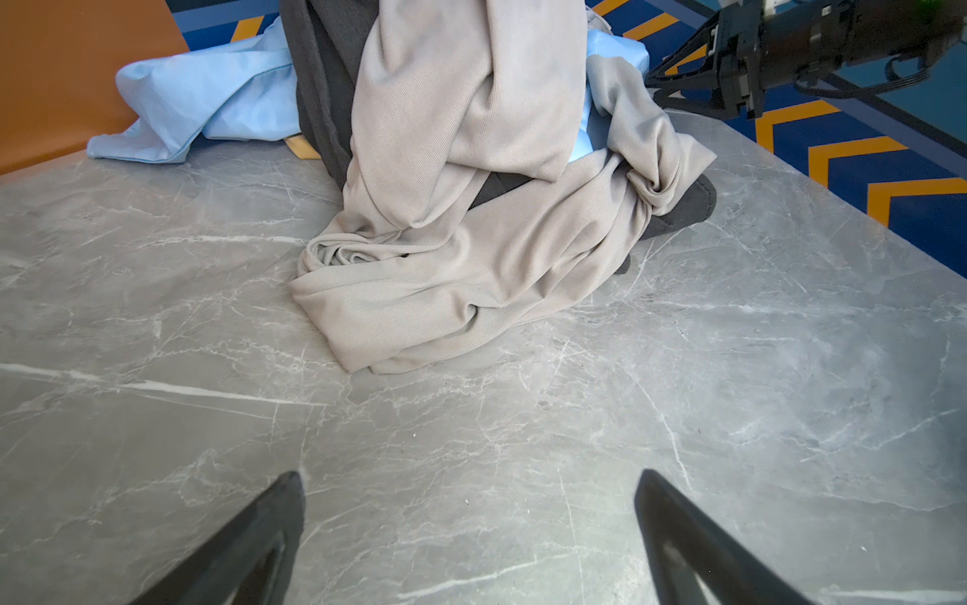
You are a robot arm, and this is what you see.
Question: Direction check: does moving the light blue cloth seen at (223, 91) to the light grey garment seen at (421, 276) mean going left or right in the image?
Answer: Right

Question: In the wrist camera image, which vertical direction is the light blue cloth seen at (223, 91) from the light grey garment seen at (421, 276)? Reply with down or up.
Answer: Up

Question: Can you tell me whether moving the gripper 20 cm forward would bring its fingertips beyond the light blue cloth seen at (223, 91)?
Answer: No

